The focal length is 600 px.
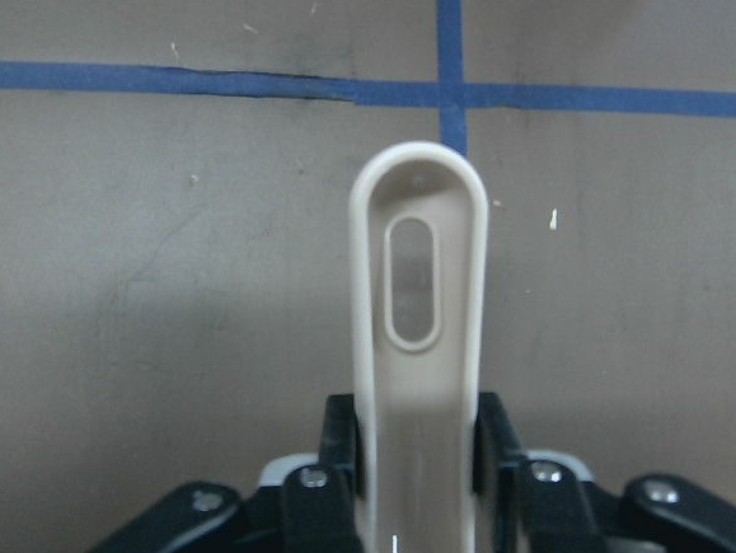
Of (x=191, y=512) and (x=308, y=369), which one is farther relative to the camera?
(x=308, y=369)

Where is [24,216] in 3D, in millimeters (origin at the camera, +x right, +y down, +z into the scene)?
(-122, -21, 212)

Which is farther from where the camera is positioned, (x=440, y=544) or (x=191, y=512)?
(x=440, y=544)

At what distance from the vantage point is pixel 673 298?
0.231 meters

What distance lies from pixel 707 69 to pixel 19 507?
307 mm

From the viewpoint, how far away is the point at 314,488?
0.347 feet

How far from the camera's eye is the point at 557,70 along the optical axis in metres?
0.232

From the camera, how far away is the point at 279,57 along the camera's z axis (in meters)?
0.223

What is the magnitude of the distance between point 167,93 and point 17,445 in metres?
0.136

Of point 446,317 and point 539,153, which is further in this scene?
point 539,153

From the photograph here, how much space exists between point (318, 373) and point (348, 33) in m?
0.128

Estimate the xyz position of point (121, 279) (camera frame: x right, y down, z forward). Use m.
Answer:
(-0.088, 0.001, 0.214)

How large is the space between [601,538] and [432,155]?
81 millimetres

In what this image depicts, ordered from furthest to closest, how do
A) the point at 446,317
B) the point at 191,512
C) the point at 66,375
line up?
the point at 66,375 → the point at 446,317 → the point at 191,512

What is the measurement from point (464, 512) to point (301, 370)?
8.6 centimetres

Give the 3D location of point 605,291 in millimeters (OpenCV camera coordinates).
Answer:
(92, 6, 229)

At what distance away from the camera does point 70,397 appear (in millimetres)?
210

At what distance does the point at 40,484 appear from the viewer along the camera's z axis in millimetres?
208

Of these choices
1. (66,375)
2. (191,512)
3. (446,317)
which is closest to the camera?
(191,512)

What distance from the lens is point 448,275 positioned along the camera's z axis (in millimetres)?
144

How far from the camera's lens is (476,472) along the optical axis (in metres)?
0.147

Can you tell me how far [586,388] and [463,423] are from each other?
0.327ft

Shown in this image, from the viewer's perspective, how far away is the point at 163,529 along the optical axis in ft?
0.311
